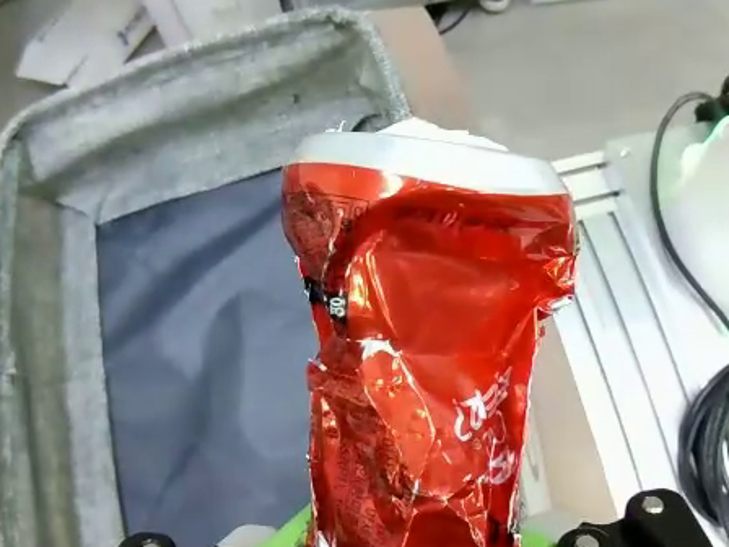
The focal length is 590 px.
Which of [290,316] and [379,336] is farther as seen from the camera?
[290,316]

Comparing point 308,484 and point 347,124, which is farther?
point 347,124

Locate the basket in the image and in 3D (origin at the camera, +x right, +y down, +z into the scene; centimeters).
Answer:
(46, 414), at (-17.1, 7.3, 27.8)

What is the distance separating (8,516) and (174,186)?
0.704ft

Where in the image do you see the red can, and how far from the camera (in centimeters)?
(420,414), 9.3 centimeters

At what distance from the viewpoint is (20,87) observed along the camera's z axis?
5.298 feet

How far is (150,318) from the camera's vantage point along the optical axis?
319 mm

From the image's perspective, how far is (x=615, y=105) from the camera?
1360 millimetres

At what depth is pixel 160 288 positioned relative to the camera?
1.071 ft

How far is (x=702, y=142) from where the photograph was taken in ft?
1.520

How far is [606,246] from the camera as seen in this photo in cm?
46.3

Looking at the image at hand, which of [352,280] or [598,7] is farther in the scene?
[598,7]

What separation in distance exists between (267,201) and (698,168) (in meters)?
0.329

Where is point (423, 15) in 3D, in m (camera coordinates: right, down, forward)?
(0.043, -0.187, 0.399)

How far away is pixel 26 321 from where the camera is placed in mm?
283

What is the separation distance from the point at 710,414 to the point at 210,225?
1.213ft

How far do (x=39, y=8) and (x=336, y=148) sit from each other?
2263mm

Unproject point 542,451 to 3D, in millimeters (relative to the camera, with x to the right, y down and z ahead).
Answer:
(89, 87, 275)

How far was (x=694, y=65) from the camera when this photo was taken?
55.12 inches
